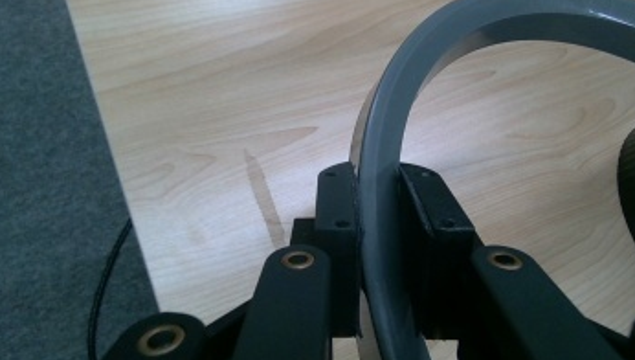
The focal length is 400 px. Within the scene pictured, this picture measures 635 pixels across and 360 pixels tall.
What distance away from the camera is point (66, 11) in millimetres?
989

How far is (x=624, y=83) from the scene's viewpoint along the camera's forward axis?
37.4 centimetres

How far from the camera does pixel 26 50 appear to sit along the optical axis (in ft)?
3.078

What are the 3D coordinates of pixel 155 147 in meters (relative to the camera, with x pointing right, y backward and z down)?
(-0.100, -0.251, -0.020)

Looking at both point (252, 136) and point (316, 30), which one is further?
point (316, 30)

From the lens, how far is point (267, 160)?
10.41 inches

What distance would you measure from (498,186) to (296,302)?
27.6 centimetres

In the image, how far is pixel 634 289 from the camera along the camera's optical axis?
294 mm

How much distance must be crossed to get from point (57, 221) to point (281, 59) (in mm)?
752

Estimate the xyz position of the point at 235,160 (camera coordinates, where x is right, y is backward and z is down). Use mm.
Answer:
(-52, -260, -12)

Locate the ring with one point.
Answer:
[384,184]

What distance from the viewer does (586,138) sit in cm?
33.6

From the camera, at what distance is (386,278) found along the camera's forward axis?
0.286 ft

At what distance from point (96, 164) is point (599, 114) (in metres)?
0.909

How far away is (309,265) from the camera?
0.071 m

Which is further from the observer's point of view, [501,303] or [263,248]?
[263,248]

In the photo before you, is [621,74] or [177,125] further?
[621,74]
